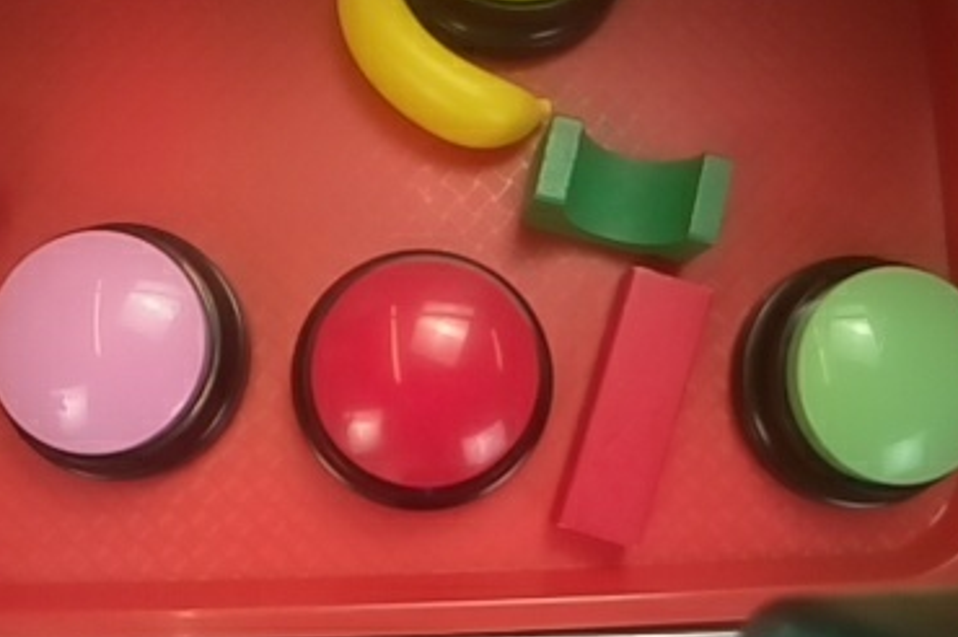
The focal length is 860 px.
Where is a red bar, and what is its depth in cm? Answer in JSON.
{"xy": [635, 400], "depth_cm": 28.5}
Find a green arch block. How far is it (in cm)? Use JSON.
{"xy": [630, 190], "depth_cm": 28.8}
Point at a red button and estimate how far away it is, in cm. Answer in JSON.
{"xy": [420, 366], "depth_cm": 26.8}
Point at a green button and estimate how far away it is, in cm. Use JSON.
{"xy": [886, 371], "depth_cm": 26.4}
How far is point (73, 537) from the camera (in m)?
0.287
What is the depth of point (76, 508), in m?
0.287
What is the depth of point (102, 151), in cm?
29.5
